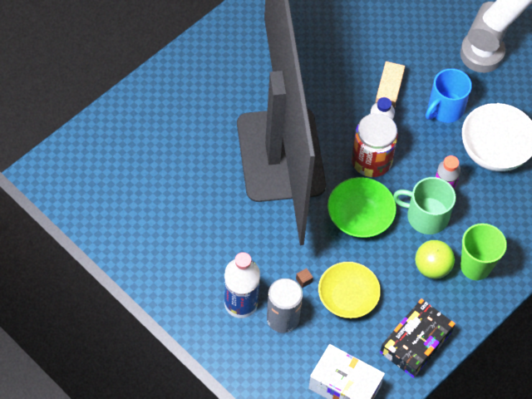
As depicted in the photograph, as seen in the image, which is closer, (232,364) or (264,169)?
(232,364)

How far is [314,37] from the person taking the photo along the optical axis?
3.21 m

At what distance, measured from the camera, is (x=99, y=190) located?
300.2 centimetres

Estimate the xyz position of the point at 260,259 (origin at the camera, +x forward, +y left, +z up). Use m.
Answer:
(2.935, 0.011, -0.124)

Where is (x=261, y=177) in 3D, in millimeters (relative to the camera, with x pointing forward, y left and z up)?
(3019, 10, 47)

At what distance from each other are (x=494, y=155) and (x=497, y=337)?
660 millimetres

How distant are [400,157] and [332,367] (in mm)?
544

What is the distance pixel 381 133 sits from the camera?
2.94m

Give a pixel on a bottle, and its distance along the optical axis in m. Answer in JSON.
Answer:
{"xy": [241, 286], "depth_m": 2.749}

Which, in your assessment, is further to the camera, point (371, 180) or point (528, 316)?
point (528, 316)

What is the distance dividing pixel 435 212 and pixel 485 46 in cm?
39.4

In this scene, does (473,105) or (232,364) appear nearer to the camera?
(232,364)

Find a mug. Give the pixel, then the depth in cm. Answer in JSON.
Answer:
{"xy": [429, 204], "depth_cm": 300.7}

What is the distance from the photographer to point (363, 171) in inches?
119.02

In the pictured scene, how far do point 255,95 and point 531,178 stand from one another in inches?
24.54

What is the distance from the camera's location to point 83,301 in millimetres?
2737

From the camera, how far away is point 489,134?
309.5 cm

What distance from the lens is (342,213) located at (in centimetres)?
298.9

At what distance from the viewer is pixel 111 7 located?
401.2cm
